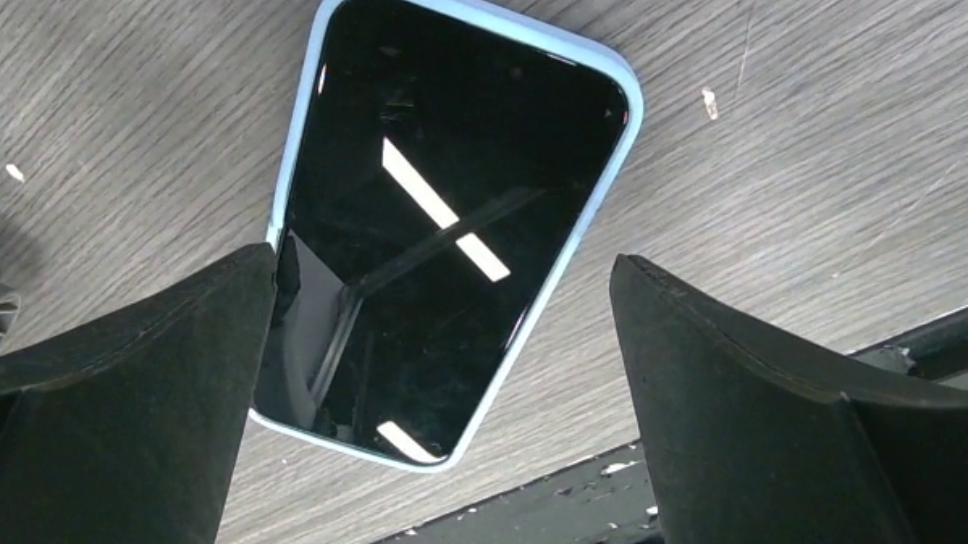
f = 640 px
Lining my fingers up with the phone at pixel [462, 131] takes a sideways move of 0.5 cm right.
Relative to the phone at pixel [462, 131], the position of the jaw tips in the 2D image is lower.
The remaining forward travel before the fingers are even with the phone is 2.2 cm.
